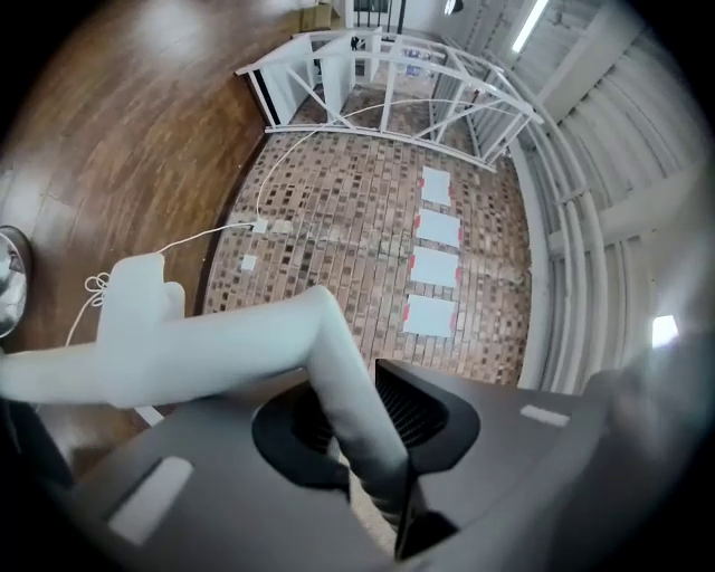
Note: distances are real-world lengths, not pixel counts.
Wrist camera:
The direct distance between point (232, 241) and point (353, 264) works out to 0.794m.
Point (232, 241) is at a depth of 0.921m.
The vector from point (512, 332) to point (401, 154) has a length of 1.479m.
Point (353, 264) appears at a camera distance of 0.927m.
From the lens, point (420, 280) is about 0.926m away.
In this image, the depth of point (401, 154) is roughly 1.042m.
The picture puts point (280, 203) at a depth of 0.963m.
